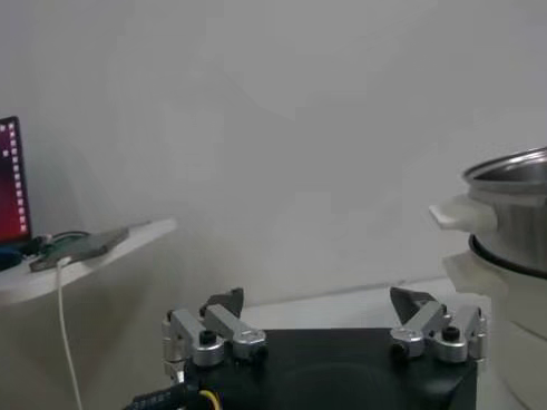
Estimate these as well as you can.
Compare the depth of the point at (456, 296) and the point at (136, 98); which is closer to the camera?
A. the point at (456, 296)
B. the point at (136, 98)
Answer: A
distance camera the point at (505, 192)
A. 26.9 cm
B. 53.5 cm
C. 37.9 cm
Answer: A
Looking at this photo, what's the depth of the point at (143, 358)?
A. 83.3 cm
B. 59.4 cm
Answer: A
Which is closest to the camera between the point at (58, 334) and the point at (296, 319)?
A. the point at (58, 334)
B. the point at (296, 319)
Answer: B
From where this photo was taken, how far away is the point at (331, 139)?
A. 66.2 cm
B. 532.8 cm
C. 132.6 cm
D. 265.8 cm
Answer: A
What is the true 3D distance from the point at (136, 98) to the point at (456, 296)?
A. 122.2 cm
B. 69.0 cm
C. 216.5 cm
D. 39.0 cm
Answer: B
